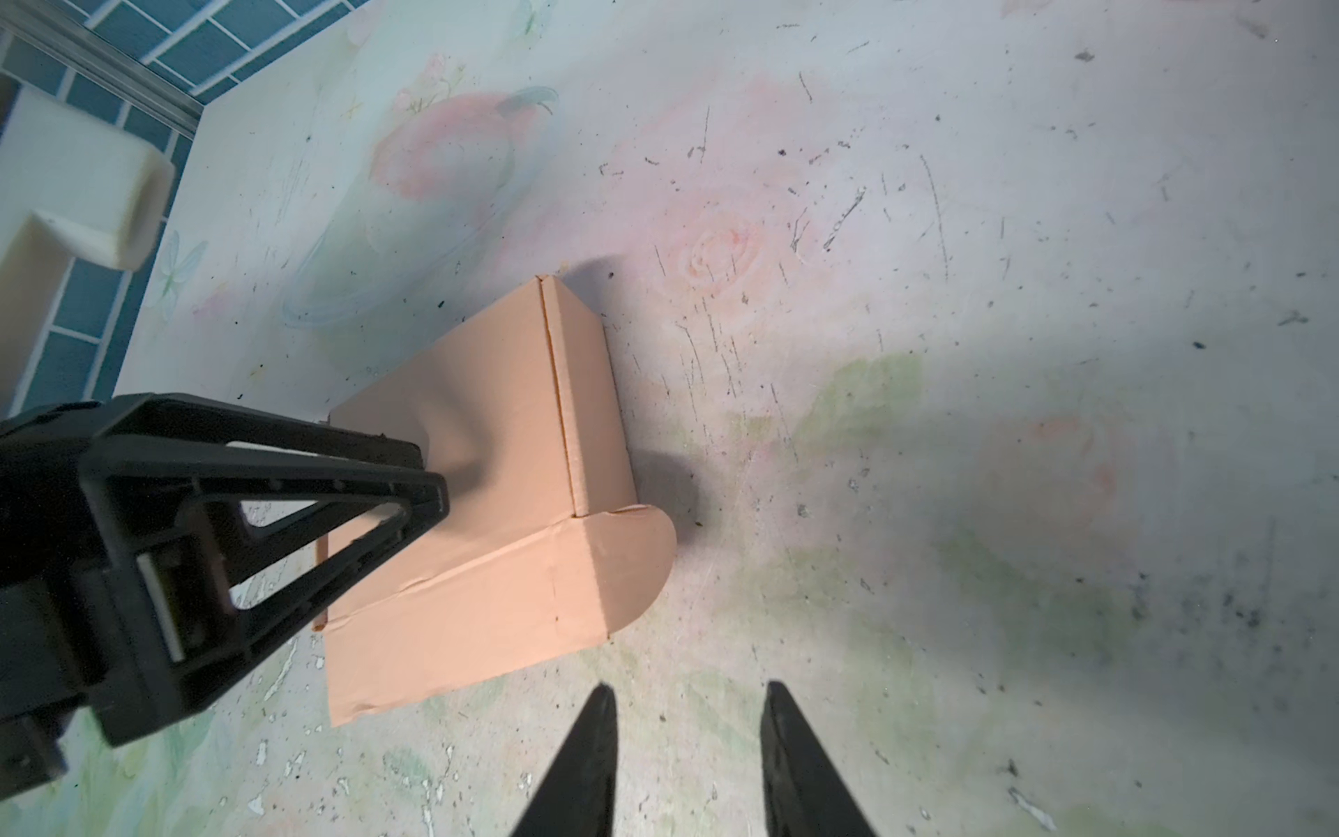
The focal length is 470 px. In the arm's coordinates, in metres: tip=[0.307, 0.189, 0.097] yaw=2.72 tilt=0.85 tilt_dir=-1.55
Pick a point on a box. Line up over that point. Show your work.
Box: at (508, 471)
Going straight down, the gripper lands at: (782, 653)
Offset right in the picture: about -0.092 m
Offset up in the picture: about 0.062 m
Picture right, in the arm's axes = (cos(yaw), sin(yaw)) = (cos(2.72), sin(2.72)) = (-0.912, 0.409)
Picture up, in the arm's axes = (-sin(yaw), cos(yaw)) = (-0.409, -0.912)
Move = offset right * picture right + offset up * picture up = -0.092 * (-0.912, 0.409) + 0.062 * (-0.409, -0.912) = (0.059, -0.094) m
Goal = tip + move = (0.307, 0.189) + (0.059, -0.094) = (0.366, 0.095) m
Length of the move = sqrt(0.059^2 + (-0.094)^2) = 0.111 m
Already lined up (within 0.02 m)? 0.111 >= 0.02, so no
